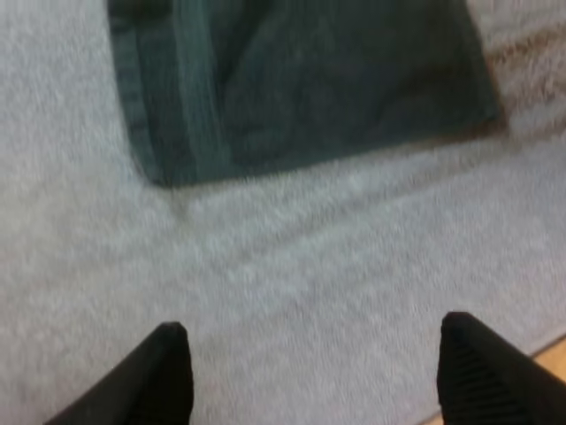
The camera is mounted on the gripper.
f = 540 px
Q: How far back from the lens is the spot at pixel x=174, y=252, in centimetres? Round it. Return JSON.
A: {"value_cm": 36}
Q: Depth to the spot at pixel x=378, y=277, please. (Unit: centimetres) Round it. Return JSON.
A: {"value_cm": 37}
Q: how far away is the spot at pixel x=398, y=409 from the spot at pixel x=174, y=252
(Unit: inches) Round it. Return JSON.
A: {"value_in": 7}
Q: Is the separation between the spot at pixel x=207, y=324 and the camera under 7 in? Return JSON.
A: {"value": false}
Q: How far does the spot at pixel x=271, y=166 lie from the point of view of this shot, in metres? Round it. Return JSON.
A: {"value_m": 0.38}
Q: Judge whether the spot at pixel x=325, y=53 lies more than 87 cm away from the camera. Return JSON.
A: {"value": false}
